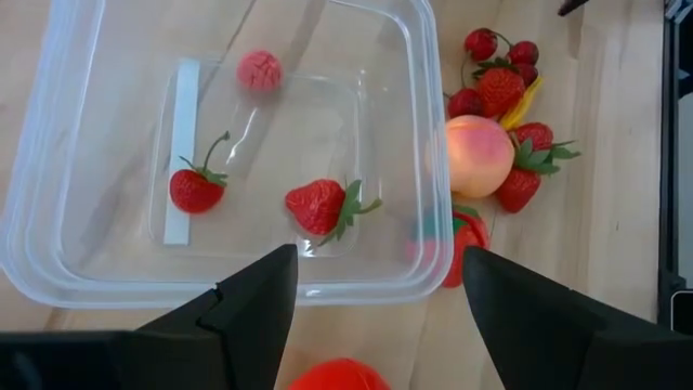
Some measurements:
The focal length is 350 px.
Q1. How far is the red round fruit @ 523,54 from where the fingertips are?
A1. 247 mm.

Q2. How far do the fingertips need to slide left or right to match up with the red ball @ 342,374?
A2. 13 mm to the left.

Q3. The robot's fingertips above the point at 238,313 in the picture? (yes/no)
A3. Yes.

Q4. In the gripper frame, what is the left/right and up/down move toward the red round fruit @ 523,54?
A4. 126 mm to the right, 68 mm up.

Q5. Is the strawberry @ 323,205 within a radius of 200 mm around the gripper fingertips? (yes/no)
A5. Yes.

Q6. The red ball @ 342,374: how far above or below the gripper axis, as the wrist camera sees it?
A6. 77 mm down.

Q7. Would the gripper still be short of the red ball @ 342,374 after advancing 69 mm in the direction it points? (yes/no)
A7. No.

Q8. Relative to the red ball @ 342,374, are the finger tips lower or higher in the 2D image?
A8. Higher.

